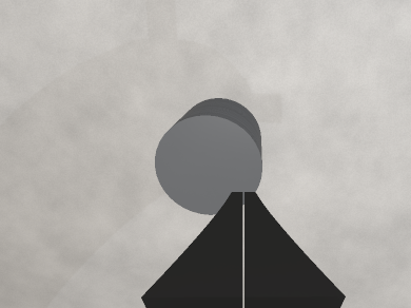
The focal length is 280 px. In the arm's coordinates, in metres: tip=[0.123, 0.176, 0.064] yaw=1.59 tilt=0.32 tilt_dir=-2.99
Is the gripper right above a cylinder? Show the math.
Cylinder: pixel (210, 155)
Where the gripper would land: (246, 167)
Offset right in the picture ≈ -0.018 m
Offset up in the picture ≈ 0.006 m
Picture right, in the arm's axes = (cos(yaw), sin(yaw)) = (cos(1.59), sin(1.59)) = (-0.019, 1.000)
Picture up, in the arm's axes = (-sin(yaw), cos(yaw)) = (-1.000, -0.019)
Move = offset right × picture right + offset up × picture up = -0.018 × (-0.019, 1.000) + 0.006 × (-1.000, -0.019) = (-0.006, -0.018) m
Goal = tip + move = (0.123, 0.176) + (-0.006, -0.018) = (0.117, 0.158) m
Distance to move = √((-0.006)² + (-0.018)²) = 0.019 m
Lined up (within 0.02 m)? 0.019 < 0.02, so yes
